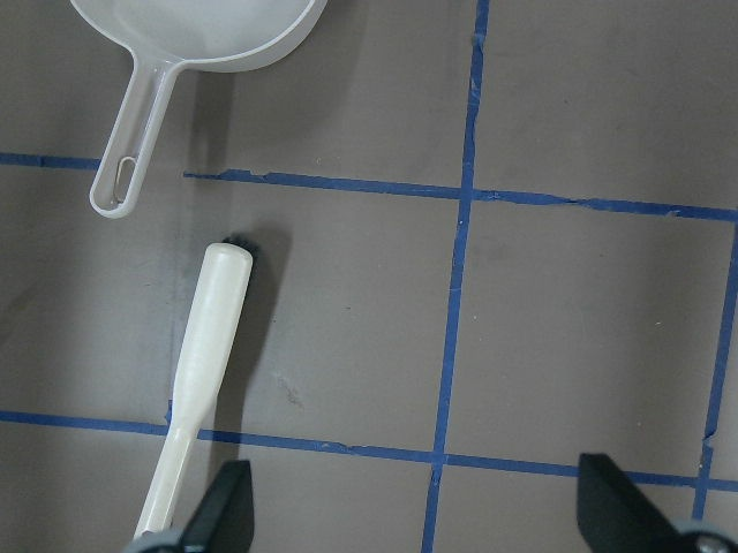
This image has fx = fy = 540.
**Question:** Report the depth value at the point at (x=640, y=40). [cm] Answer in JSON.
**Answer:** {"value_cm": 44.7}

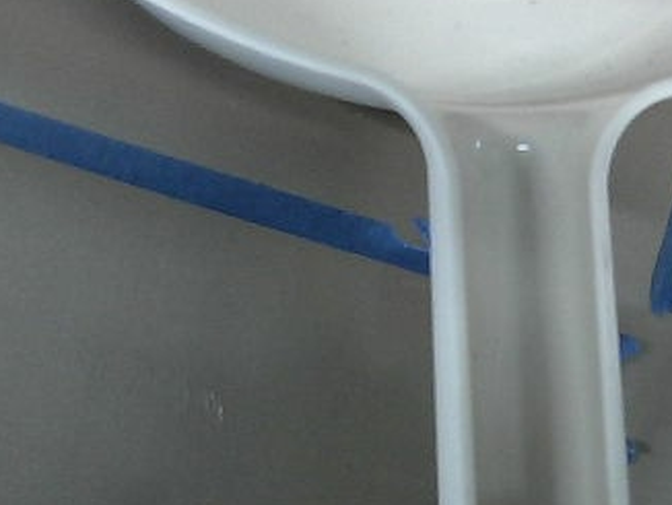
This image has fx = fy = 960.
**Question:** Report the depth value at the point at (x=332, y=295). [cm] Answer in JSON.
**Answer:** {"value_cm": 24.3}

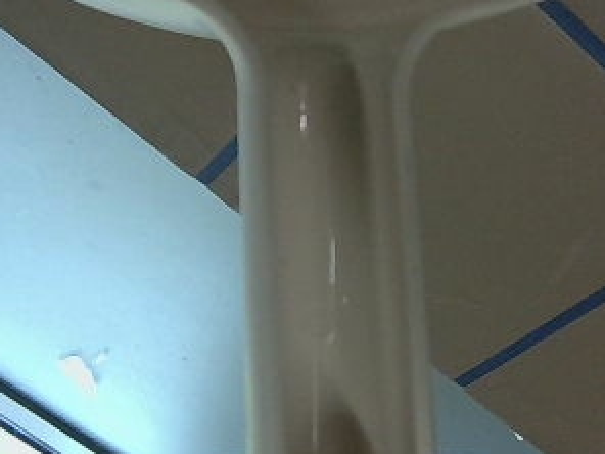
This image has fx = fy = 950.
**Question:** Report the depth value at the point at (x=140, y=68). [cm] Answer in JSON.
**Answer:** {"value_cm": 56.8}

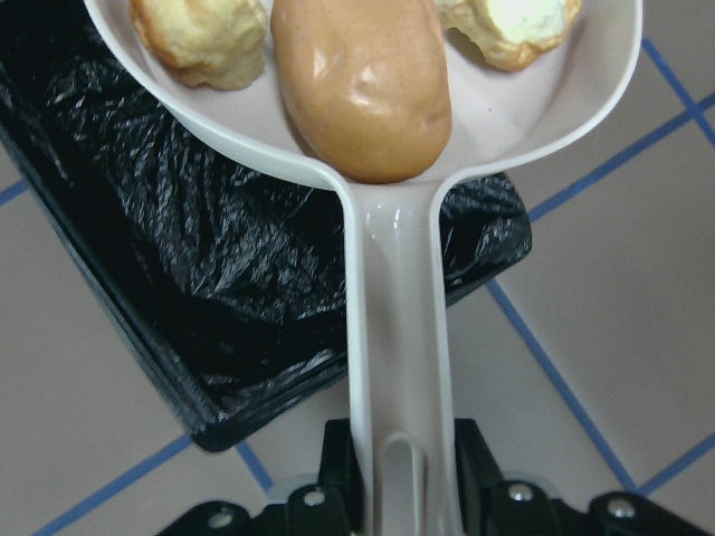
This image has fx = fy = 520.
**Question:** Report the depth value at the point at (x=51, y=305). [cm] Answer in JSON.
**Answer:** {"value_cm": 39.6}

